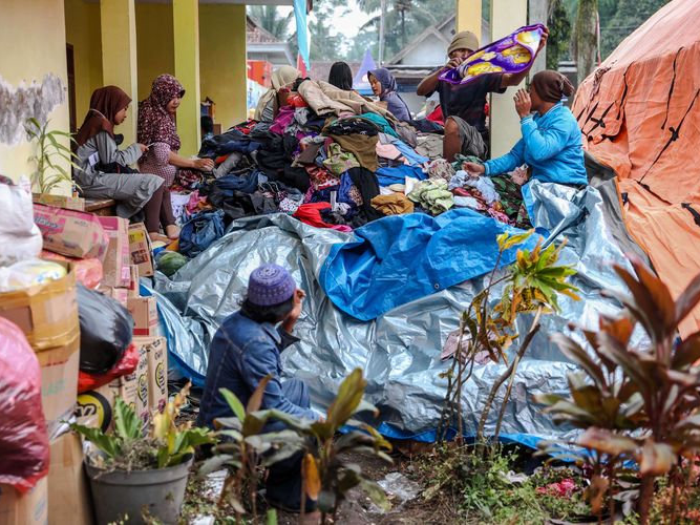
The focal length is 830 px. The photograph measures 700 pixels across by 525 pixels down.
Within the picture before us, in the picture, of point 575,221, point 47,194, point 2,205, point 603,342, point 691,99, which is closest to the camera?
point 603,342

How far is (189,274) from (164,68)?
8.66 metres

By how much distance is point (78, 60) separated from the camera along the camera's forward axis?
40.0 feet

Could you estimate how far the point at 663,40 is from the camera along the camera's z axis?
315 inches

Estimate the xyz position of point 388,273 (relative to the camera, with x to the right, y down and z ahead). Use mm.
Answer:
(255, 72, 5435)

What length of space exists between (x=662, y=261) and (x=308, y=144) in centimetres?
326

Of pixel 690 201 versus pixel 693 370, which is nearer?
pixel 693 370

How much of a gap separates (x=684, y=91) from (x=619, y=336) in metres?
5.36

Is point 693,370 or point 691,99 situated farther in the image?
point 691,99

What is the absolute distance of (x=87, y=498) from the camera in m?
2.99

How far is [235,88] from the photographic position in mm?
14238

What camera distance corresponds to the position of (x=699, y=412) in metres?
2.52

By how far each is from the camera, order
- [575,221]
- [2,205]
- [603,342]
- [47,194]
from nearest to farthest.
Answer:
[603,342] → [2,205] → [47,194] → [575,221]

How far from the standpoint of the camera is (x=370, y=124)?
23.9 feet

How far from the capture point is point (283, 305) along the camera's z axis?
3.60m

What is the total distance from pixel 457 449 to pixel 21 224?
86.8 inches

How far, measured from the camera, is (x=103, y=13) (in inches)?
292

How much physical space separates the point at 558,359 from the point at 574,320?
11.3 inches

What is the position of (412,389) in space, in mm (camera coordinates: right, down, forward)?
(351, 704, 4610)

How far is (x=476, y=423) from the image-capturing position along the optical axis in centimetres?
446

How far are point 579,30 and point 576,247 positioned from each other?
39.6 ft

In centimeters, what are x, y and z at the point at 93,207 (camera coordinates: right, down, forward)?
(-183, -39, 593)

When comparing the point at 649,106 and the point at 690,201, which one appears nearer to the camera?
the point at 690,201
